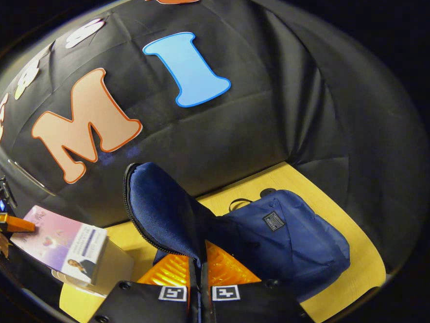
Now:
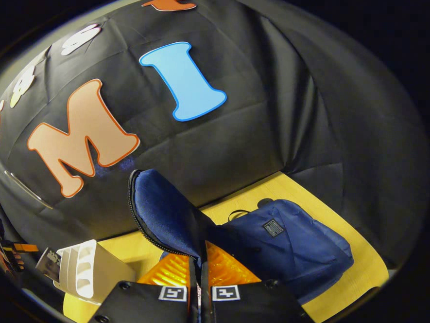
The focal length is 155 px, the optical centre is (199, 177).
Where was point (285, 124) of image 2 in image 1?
[291, 114]
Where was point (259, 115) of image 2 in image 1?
[264, 103]
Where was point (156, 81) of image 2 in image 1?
[160, 69]
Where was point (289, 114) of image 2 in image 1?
[295, 104]
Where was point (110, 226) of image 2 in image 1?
[112, 213]
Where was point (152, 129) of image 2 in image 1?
[155, 115]
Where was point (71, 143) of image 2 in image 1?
[74, 130]
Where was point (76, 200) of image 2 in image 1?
[79, 186]
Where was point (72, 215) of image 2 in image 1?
[75, 202]
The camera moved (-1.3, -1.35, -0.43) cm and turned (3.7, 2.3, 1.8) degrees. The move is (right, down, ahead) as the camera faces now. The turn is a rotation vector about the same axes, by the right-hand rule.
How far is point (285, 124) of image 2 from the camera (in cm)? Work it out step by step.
In image 1: (291, 114)
Lens distortion: too large to triangulate
Depth ≈ 42.6 cm
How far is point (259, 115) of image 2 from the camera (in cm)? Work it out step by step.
In image 1: (264, 103)
Lens distortion: too large to triangulate
Depth ≈ 40.5 cm
